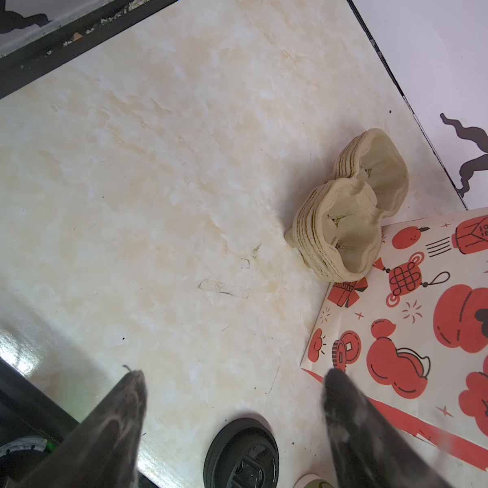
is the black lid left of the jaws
no

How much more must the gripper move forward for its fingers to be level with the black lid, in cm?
9.7 cm

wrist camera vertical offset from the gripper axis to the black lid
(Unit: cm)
down 24.0 cm

